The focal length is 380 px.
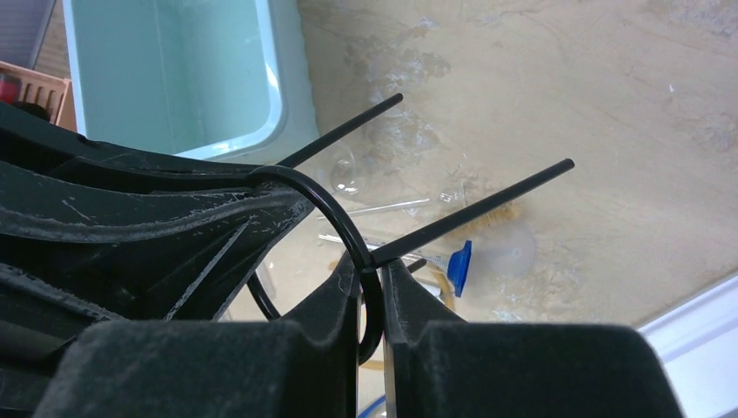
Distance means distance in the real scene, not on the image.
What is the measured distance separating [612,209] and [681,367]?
0.157 meters

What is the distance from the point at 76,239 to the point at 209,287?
2.30 inches

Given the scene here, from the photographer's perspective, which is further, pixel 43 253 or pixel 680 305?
pixel 680 305

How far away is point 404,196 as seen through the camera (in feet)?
1.400

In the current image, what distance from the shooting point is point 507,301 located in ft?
1.300

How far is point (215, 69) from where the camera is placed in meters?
0.491

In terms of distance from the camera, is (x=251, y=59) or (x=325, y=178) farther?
(x=251, y=59)

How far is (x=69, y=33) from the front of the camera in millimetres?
359

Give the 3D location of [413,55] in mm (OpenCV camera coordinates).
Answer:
(43, -182, 430)

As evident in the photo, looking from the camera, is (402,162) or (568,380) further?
(402,162)

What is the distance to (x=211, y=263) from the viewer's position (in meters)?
0.135

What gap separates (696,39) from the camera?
1.194 feet

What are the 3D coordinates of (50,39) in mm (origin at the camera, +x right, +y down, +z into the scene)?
(-490, -264, 563)

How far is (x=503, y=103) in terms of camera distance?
40.5cm

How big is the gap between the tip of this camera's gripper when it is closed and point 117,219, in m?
0.085

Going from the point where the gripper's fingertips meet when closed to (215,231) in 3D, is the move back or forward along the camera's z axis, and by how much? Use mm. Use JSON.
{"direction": "back", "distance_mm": 20}

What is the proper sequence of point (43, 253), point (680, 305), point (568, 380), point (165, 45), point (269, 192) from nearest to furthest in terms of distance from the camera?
point (568, 380)
point (43, 253)
point (269, 192)
point (680, 305)
point (165, 45)

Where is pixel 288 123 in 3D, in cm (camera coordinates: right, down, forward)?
(-8.3, -8.7, 35.8)

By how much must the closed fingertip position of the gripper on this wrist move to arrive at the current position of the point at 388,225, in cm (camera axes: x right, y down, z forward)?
(1.6, -0.3, 28.0)

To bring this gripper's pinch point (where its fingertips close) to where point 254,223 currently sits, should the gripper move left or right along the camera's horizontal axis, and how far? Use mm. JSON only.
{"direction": "left", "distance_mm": 44}

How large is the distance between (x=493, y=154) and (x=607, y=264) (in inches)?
6.26

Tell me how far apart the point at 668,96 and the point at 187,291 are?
45.0 cm

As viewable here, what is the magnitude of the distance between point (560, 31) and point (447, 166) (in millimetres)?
183

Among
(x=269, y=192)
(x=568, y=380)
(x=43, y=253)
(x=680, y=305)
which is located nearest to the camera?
(x=568, y=380)

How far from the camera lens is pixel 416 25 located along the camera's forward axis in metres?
0.430

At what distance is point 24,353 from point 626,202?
44.0 cm

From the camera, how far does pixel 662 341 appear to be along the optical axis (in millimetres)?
350
